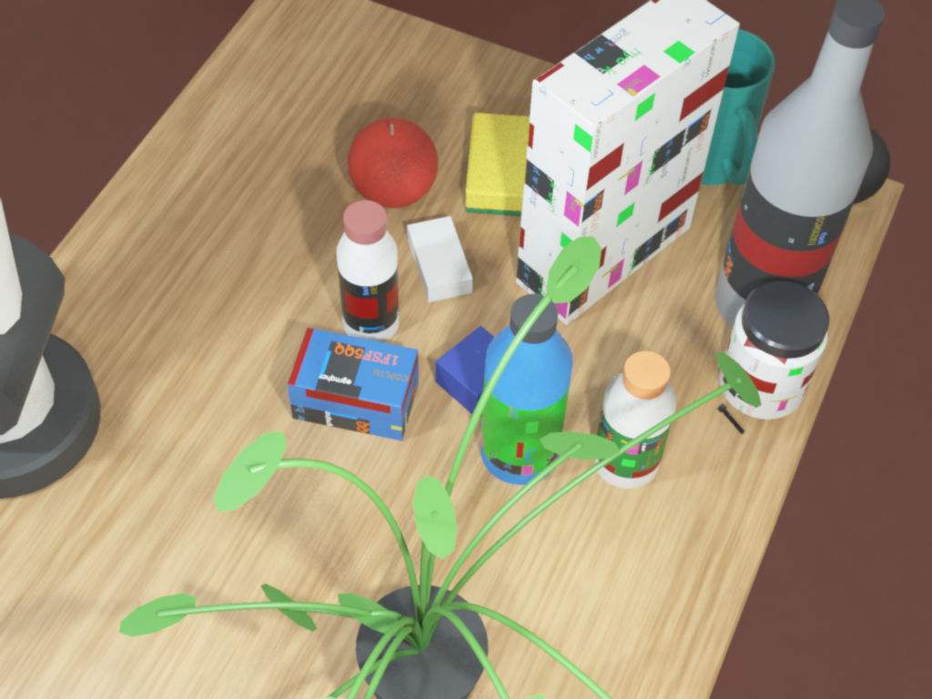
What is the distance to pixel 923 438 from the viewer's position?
2.129 metres

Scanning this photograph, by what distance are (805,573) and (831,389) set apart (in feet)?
1.054

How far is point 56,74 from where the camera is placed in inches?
98.88

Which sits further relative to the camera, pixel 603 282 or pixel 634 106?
pixel 603 282

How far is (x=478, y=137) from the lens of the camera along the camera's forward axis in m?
1.166

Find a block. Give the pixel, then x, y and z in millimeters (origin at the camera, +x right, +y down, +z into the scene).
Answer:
(440, 259), at (-20, -70, 1105)

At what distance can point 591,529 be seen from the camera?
3.273ft

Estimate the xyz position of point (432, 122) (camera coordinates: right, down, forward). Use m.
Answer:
(-0.028, -0.195, 1.211)

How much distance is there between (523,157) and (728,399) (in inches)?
10.43

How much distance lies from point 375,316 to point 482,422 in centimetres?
12.5

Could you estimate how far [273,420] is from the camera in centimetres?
104.2

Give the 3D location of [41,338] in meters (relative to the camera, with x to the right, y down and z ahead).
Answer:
(-0.281, -0.008, 0.934)

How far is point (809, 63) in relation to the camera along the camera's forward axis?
8.425ft

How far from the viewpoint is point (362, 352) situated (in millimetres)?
1019

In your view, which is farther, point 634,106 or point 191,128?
point 191,128

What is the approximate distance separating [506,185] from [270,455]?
554mm

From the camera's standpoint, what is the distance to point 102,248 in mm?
1127

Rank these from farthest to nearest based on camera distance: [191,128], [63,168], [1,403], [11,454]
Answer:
[63,168] > [191,128] > [11,454] > [1,403]
